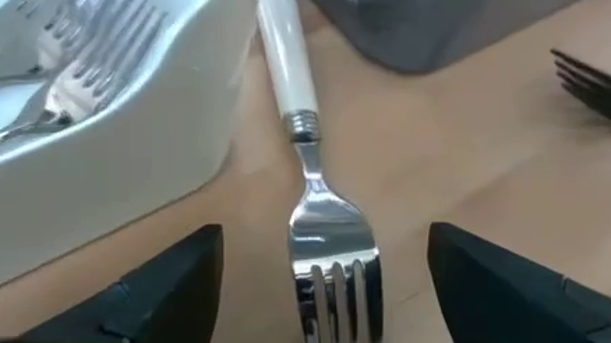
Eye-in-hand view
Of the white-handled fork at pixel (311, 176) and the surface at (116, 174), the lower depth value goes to the surface at (116, 174).
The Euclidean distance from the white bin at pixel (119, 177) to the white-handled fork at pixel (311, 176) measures 6 cm.
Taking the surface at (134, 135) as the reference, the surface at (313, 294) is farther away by 2 cm.
